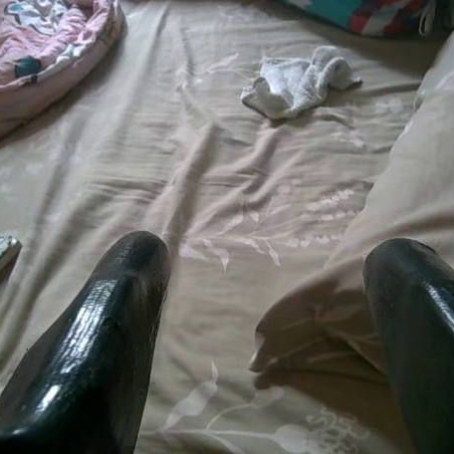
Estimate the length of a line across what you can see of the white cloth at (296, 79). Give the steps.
Physical size ≈ 16.8 cm
Opposite edges: (246, 105), (342, 57)
Size in the image = √((342 - 246)² + (105 - 57)²) = 107 px
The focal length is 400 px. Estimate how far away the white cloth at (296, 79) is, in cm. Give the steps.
Depth = focal length · physical size / size in the image = 400 · 16.8 / 107 = 62.8 cm
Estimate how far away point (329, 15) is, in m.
0.71
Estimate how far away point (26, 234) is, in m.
0.51
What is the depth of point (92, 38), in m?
0.73
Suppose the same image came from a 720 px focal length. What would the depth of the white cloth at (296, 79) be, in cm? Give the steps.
Depth = focal length · physical size / size in the image = 720 · 16.8 / 107 = 113.0 cm
